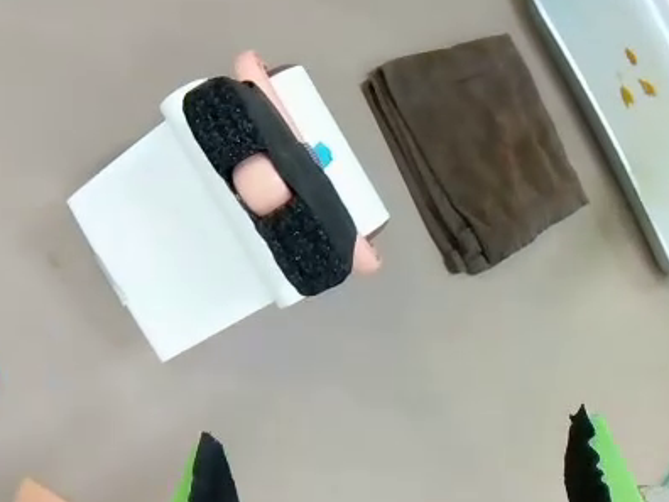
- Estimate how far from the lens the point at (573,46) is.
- 56.7 cm.
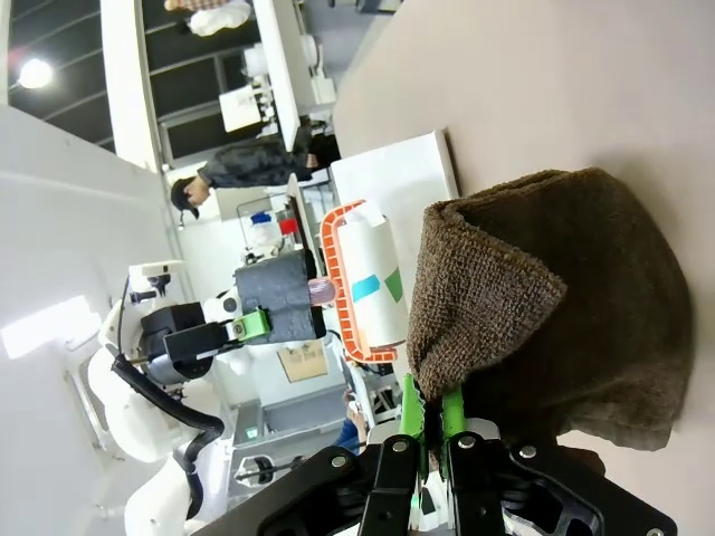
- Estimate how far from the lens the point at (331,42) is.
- 331.5 cm.
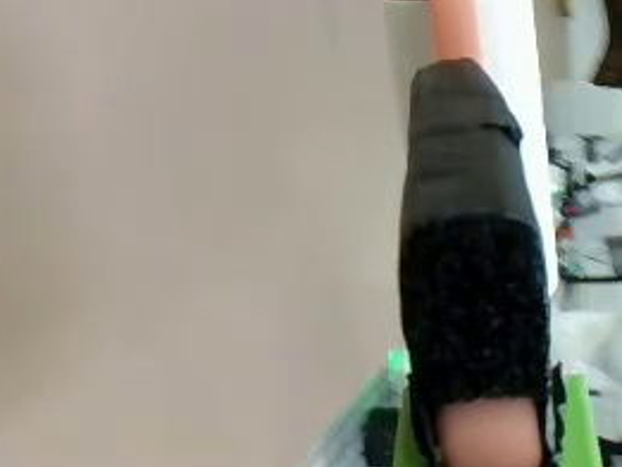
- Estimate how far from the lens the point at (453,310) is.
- 10.1 cm.
